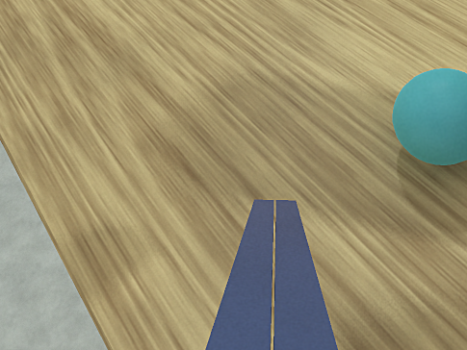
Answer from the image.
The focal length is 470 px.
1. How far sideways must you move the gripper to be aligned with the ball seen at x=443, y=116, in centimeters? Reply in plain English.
The arm's lateral step to align the jaws with the ball seen at x=443, y=116 is 6.7 cm to the right.
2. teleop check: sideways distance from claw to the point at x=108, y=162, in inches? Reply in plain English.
The TCP must translate sideways to align with the point at x=108, y=162, by 3.4 in to the left.
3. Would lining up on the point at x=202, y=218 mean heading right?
no
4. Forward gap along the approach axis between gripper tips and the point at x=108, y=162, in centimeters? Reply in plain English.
The approach depth from the fingertips to the point at x=108, y=162 is about 8.0 cm.
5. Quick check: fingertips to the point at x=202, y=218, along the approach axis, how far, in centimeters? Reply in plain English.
Ignoring sideways offset, the point at x=202, y=218 is ahead of the fingertips along the gripper's pointing direction by 4.9 cm.
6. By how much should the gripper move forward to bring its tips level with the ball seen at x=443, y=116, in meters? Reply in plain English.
Ignoring sideways offset, the ball seen at x=443, y=116 is ahead of the fingertips along the gripper's pointing direction by 0.036 m.
